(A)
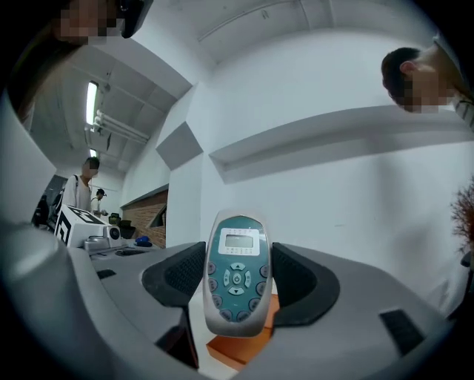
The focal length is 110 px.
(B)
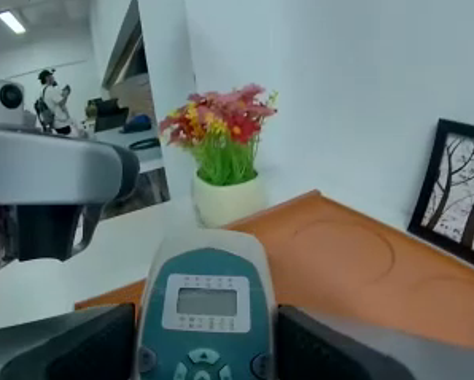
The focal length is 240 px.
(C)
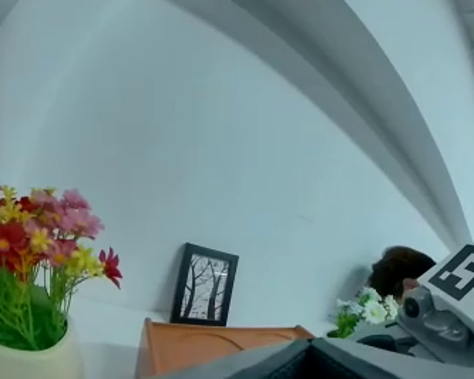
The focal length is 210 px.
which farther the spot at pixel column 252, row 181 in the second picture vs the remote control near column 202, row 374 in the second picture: the spot at pixel column 252, row 181 in the second picture
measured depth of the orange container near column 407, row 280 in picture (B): 14.9 centimetres
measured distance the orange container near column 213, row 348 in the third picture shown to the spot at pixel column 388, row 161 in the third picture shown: 84.9 centimetres
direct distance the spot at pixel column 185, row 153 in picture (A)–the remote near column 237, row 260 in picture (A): 74.2 centimetres
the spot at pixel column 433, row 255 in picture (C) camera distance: 99.6 centimetres
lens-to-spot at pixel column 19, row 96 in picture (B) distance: 11.7 centimetres
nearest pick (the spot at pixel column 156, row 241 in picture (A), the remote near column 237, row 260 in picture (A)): the remote near column 237, row 260 in picture (A)
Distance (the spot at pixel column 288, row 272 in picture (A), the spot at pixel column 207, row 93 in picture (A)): 110.4 centimetres
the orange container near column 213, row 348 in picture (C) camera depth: 21.1 centimetres
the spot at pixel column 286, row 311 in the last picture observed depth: 50.3 centimetres
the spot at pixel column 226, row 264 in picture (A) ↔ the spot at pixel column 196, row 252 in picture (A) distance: 2.7 centimetres
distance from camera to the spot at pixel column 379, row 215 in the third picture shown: 67.9 centimetres
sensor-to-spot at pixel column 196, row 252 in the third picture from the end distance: 7.5 centimetres
